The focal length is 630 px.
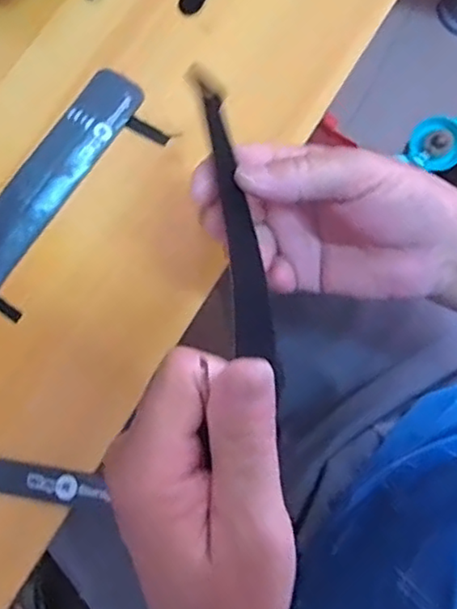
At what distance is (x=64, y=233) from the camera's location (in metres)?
0.424

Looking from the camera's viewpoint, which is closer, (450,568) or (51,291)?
(450,568)

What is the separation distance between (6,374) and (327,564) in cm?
23.6

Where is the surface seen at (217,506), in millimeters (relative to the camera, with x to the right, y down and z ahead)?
(-5, 70, 241)

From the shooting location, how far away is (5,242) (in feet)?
1.393

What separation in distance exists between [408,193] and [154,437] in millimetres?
162

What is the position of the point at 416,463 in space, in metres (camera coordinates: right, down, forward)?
(0.115, 0.095, 0.427)

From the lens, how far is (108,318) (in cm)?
42.9

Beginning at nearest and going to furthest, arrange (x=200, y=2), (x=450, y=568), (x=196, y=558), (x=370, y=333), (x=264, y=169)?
1. (x=196, y=558)
2. (x=264, y=169)
3. (x=450, y=568)
4. (x=200, y=2)
5. (x=370, y=333)

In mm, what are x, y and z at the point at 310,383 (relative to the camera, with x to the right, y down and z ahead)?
(65, 61, 542)

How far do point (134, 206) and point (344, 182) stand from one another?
0.178 metres

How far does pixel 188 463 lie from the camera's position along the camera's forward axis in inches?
9.58

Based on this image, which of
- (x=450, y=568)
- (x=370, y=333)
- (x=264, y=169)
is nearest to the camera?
(x=264, y=169)

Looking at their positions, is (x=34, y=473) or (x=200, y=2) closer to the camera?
(x=34, y=473)

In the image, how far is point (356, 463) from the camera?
480 millimetres

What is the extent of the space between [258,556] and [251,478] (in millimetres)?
25

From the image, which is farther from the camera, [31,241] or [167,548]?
[31,241]

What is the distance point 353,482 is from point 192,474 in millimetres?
261

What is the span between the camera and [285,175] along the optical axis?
0.297m

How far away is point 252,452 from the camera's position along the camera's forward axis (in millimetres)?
238

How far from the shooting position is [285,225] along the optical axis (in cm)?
34.7

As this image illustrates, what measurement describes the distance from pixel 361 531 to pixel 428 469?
0.056 meters

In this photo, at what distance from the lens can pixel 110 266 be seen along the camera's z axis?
16.88 inches
